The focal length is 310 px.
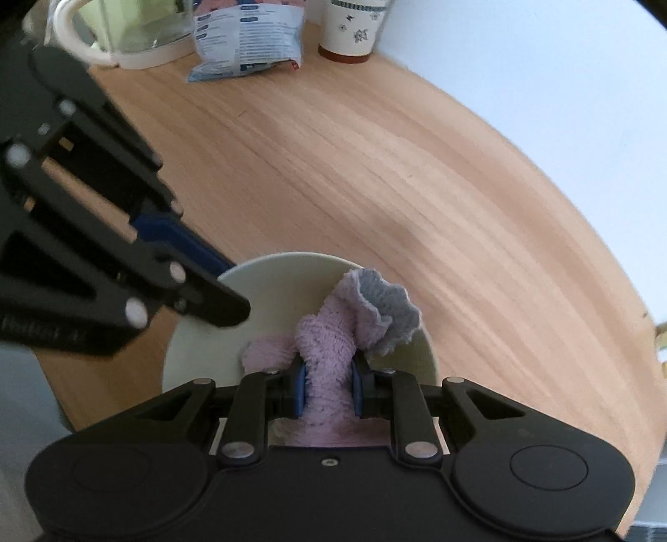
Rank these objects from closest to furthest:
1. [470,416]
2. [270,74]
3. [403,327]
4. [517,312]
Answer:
[470,416]
[403,327]
[517,312]
[270,74]

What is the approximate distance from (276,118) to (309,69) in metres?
0.100

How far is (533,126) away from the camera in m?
0.257

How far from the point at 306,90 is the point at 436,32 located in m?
0.171

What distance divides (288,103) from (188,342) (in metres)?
0.248

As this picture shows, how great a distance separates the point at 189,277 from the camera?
0.095 m

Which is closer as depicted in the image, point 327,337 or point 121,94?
point 327,337

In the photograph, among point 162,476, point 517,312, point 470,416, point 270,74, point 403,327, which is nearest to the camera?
point 162,476

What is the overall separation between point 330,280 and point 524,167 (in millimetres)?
291

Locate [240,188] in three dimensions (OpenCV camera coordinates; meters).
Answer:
(-0.074, -0.077, 0.222)

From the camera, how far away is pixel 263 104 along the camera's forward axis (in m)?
0.257

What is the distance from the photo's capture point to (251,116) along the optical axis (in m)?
0.249

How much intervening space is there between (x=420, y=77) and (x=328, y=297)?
13.24 inches

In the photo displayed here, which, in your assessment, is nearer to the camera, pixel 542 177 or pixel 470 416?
pixel 470 416

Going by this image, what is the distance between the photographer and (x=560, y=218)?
26.9cm

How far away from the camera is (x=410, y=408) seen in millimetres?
74

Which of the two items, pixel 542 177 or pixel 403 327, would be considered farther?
pixel 542 177

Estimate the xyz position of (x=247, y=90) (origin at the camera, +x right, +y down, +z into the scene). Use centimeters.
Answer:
(-9.2, -20.3, 26.1)

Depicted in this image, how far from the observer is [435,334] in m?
0.208

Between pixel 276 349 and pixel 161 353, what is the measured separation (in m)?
0.090

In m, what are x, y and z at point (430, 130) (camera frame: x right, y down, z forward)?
(0.096, -0.161, 0.276)

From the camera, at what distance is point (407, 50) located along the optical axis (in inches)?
11.48

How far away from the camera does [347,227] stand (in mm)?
224
